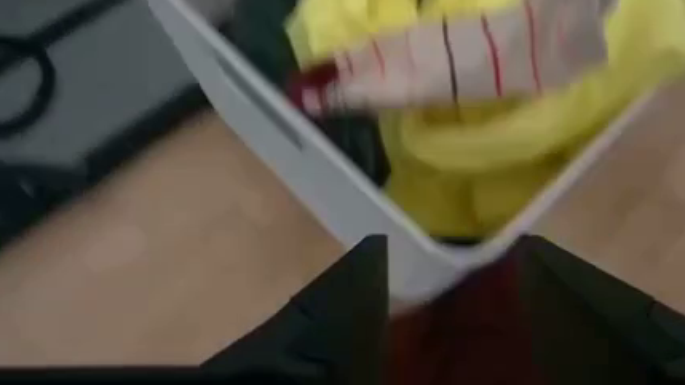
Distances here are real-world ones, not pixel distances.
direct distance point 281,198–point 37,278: 8 inches
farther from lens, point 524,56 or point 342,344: point 524,56
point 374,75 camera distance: 10 inches
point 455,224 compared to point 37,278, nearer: point 455,224
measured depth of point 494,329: 16 inches
